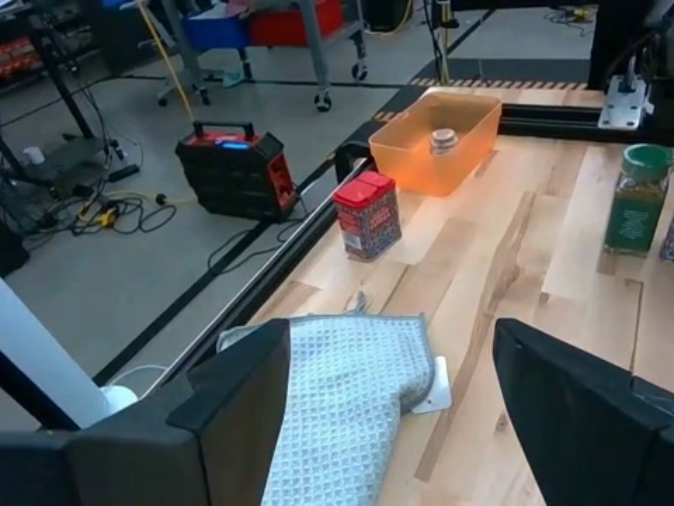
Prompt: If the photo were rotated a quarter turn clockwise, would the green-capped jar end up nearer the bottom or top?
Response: bottom

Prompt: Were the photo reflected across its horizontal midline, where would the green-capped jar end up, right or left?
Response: right

